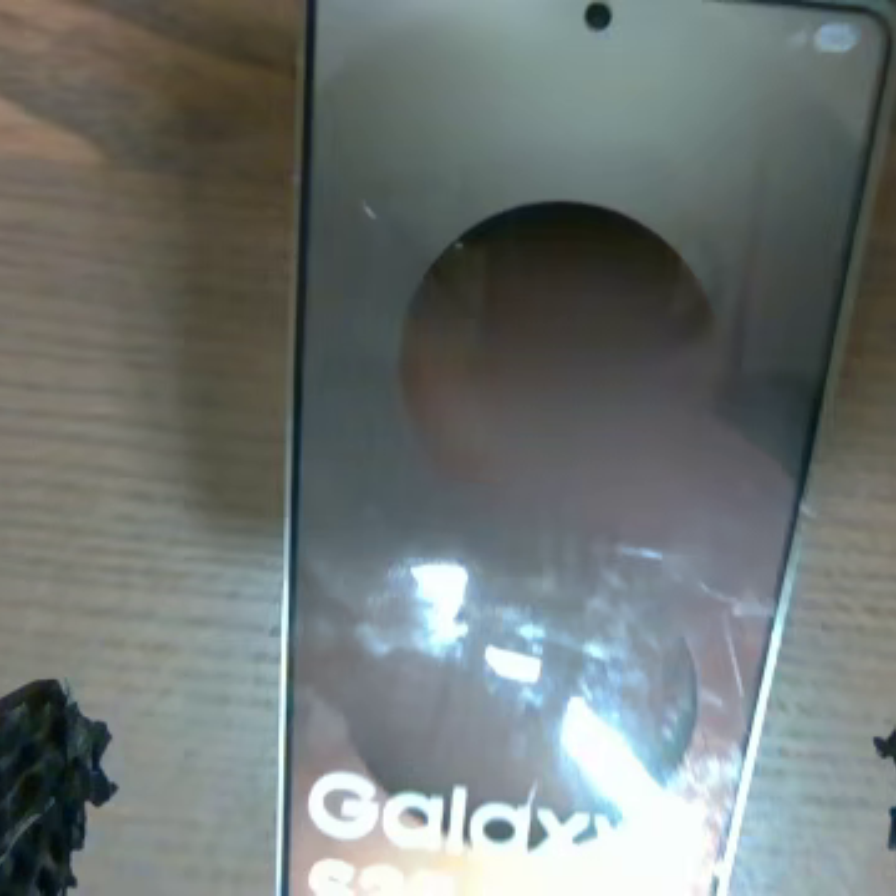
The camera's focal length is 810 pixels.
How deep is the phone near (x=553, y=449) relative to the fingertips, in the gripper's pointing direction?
Something like 0.037 m.
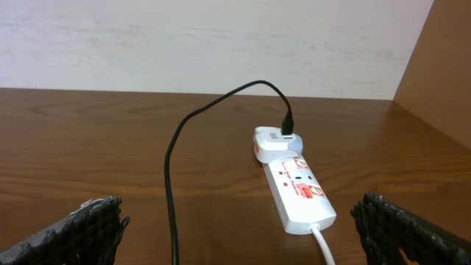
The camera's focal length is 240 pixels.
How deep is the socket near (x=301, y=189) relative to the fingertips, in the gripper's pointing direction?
Something like 0.174 m.
